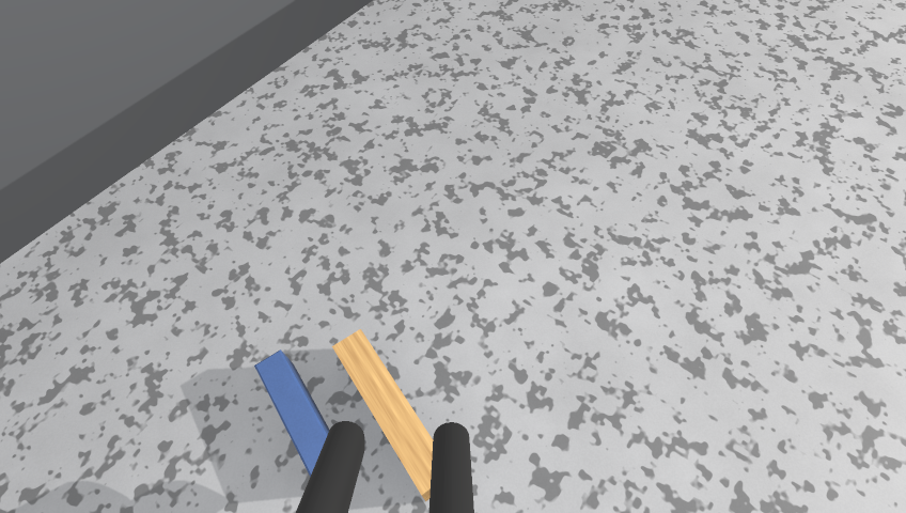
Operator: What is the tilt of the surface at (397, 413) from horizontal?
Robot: about 0 degrees
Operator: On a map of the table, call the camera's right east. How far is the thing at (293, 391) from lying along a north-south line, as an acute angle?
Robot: about 33 degrees
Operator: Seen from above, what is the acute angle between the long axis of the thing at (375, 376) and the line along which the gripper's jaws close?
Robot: about 55 degrees
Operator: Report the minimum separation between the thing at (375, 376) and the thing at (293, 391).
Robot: about 0.019 meters
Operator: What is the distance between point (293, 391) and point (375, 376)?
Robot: about 0.034 meters
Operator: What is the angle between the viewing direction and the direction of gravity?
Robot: about 32 degrees
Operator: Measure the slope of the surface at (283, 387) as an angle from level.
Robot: about 0 degrees
